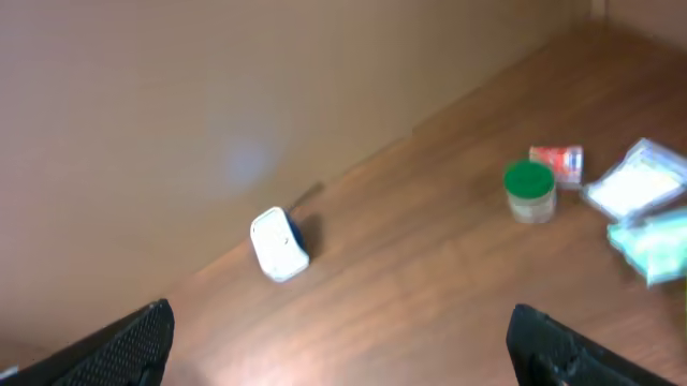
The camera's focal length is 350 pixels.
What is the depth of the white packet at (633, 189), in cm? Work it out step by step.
Real span ≈ 13.7 cm
Opposite edges: (605, 214), (676, 153)
Span in pixels = sqrt((676 - 605)^2 + (214 - 153)^2) = 94 px
Depth = focal length * real span / span in pixels = 350 * 13.7 / 94 = 51.0 cm
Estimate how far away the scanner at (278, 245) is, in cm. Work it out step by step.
Real span ≈ 15.3 cm
Opposite edges: (265, 211), (291, 277)
Span in pixels = sqrt((291 - 265)^2 + (277 - 211)^2) = 71 px
Depth = focal length * real span / span in pixels = 350 * 15.3 / 71 = 75.4 cm
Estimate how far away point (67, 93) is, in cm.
53.6
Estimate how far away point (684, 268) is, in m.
0.422
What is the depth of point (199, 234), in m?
0.827
